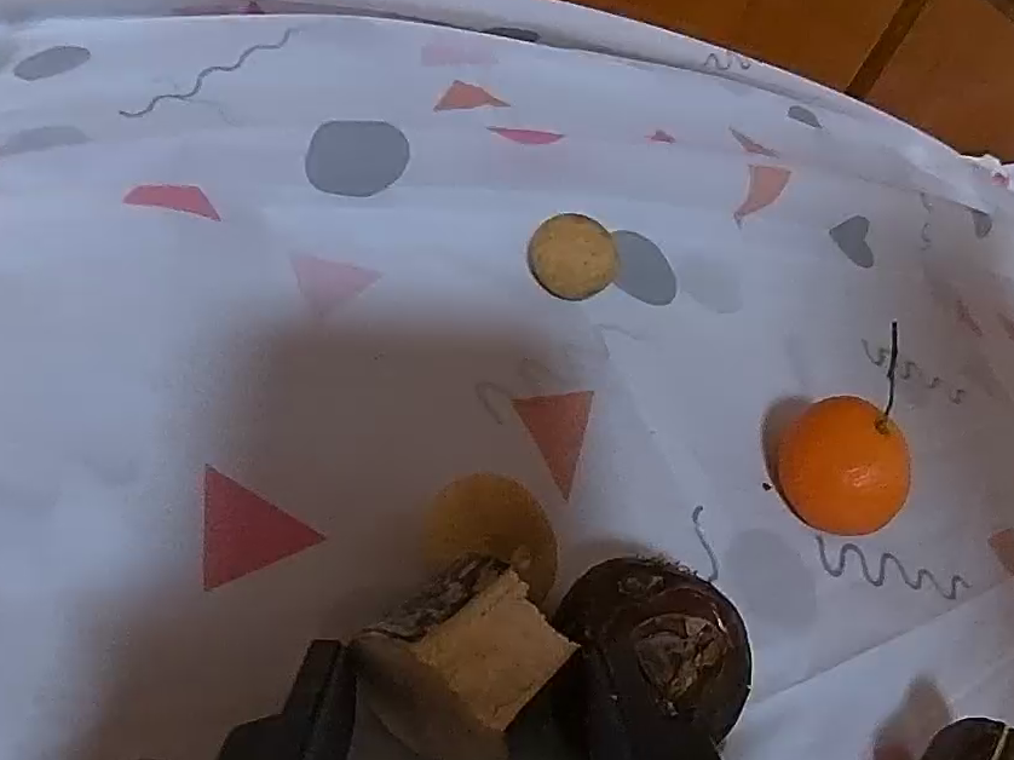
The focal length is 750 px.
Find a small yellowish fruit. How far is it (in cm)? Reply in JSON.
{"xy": [488, 518], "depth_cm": 14.0}
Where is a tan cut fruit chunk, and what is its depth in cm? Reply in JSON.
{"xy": [467, 669], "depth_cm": 11.0}
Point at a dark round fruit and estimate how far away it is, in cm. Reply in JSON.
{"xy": [673, 633], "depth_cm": 13.5}
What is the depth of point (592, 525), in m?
0.174
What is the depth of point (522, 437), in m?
0.183
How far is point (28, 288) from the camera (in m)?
0.151
